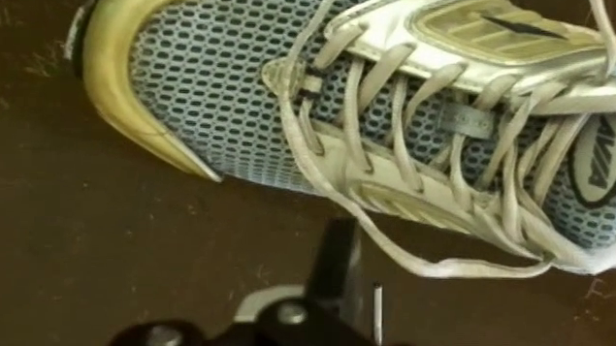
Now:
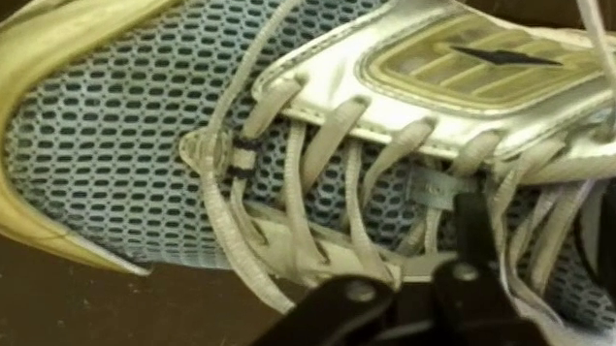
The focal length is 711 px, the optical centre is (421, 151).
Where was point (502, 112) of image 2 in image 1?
[518, 64]
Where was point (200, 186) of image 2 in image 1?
[275, 103]
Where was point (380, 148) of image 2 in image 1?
[421, 83]
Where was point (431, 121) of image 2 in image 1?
[463, 64]
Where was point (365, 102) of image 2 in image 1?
[412, 46]
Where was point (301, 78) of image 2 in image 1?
[363, 25]
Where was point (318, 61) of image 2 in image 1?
[377, 15]
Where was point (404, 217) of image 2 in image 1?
[434, 141]
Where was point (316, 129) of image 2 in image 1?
[372, 65]
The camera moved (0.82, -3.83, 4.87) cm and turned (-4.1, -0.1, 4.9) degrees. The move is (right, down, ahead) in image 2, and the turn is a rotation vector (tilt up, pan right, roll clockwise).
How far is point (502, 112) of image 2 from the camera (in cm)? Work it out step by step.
Same point in image 1: (518, 64)
Lens distortion: small
With the camera's turn undone = (518, 64) rotated by (4.1, 0.1, -4.9) degrees = (510, 4)
Shift in y = 4 - 112 = -108 px
Pixels from centre = 4 - 151 = -147 px
Depth = (focal length * move down - pixels from centre * move ahead) / shift = (711 * (-3.83) - (-147) * 4.87) / (-108) = (-2723.13 - (-715.89)) / (-108) = -2007.24 / (-108) = 18.6 cm
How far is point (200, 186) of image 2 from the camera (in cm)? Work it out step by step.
Same point in image 1: (275, 103)
Lens distortion: small
With the camera's turn undone = (275, 103) rotated by (4.1, 0.1, -4.9) degrees = (270, 64)
Shift in y = 64 - 186 = -122 px
Pixels from centre = 64 - 151 = -87 px
Depth = (focal length * move down - pixels from centre * move ahead) / shift = (711 * (-3.83) - (-87) * 4.87) / (-122) = (-2723.13 - (-423.69)) / (-122) = -2299.44 / (-122) = 18.8 cm
